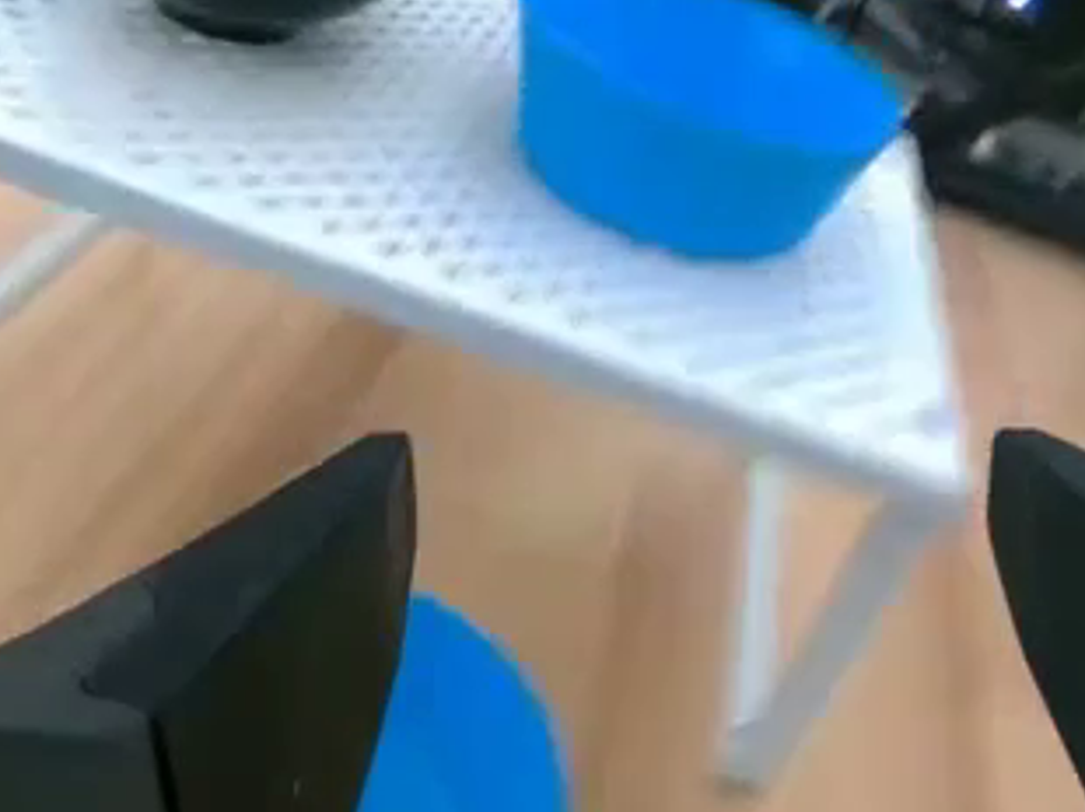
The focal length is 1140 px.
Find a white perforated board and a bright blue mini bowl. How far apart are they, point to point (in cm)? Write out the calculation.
White perforated board: at (309, 159), depth ≈ 29.7 cm
Bright blue mini bowl: at (698, 71), depth ≈ 38.4 cm
Gap across the image ≈ 11.6 cm
Depth gap = 38.4 − 29.7 = 8.7 cm
Distance = √(gap across the image² + depth gap²) = √(11.6² + 8.7²) = 14.5 cm
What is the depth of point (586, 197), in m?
0.315
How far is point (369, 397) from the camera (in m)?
0.432
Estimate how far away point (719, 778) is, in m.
0.342
